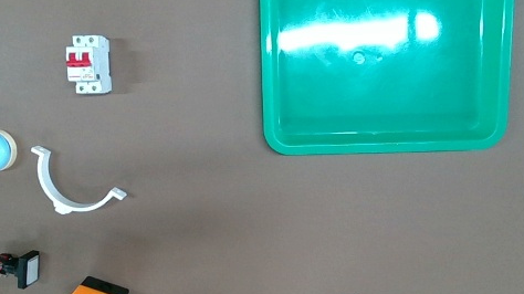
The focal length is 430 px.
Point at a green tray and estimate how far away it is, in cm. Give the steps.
Position in the image: (387, 48)
Edges: (262, 55), (510, 48)
Apparent span = sqrt((510 - 262)^2 + (55 - 48)^2) = 248 px
Actual span: about 33.0 cm
Depth = focal length * actual span / apparent span = 430 * 33.0 / 248 = 57.2 cm
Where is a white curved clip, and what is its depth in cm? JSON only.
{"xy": [65, 206], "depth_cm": 63.5}
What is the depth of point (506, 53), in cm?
56.6
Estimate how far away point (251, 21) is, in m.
0.600
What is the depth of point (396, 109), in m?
0.610
